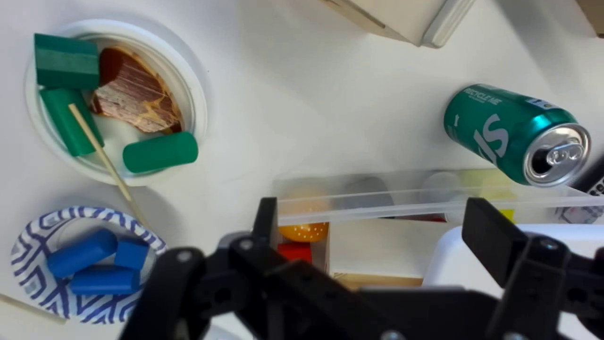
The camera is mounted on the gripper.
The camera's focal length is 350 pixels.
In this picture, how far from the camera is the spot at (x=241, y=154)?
0.35 metres
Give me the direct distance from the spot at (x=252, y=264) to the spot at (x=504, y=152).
0.24 metres
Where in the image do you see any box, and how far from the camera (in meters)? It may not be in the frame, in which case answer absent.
(x=394, y=16), 0.19 metres
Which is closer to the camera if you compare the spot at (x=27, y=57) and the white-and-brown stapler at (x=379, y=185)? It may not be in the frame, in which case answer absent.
absent
